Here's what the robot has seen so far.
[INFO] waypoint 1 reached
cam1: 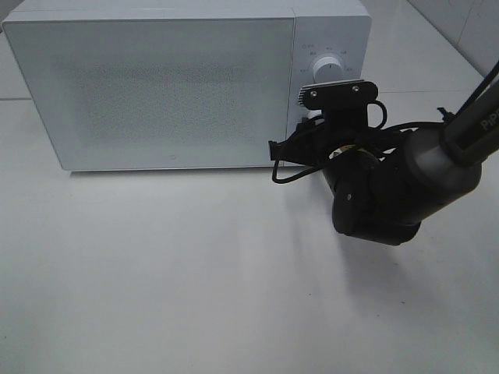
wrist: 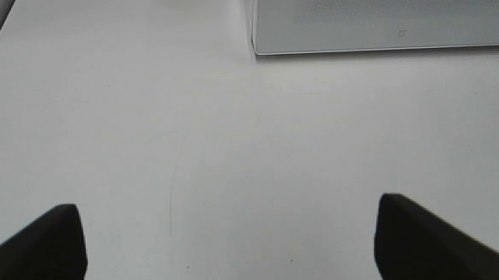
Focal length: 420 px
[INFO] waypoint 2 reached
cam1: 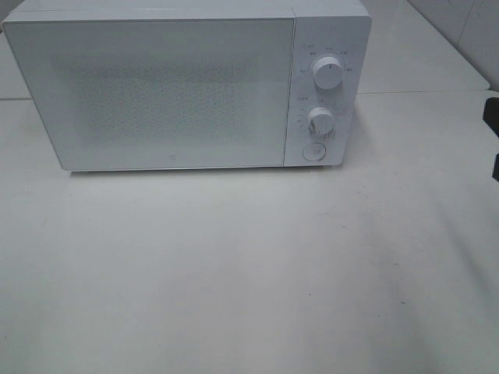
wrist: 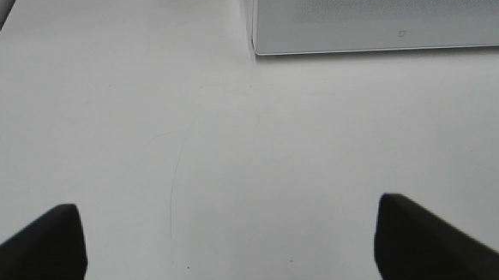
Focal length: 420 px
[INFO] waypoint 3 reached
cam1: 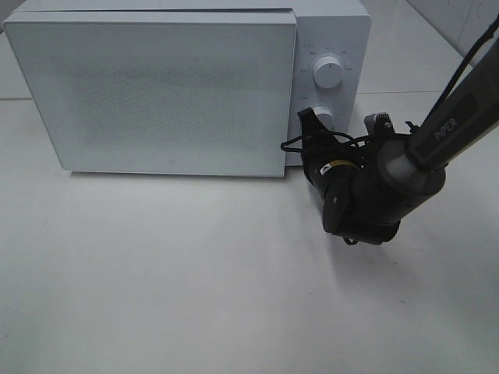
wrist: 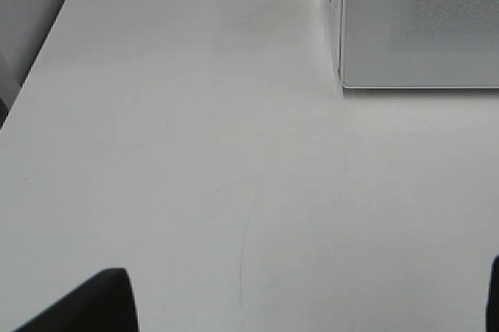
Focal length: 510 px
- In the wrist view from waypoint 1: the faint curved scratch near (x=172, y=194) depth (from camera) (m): 0.413
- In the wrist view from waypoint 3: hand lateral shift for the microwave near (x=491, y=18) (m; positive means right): +0.165
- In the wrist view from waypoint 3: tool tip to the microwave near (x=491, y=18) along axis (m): 0.380
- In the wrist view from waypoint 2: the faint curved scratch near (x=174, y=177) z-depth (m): 0.427
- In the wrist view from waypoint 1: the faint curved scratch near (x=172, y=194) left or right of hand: left
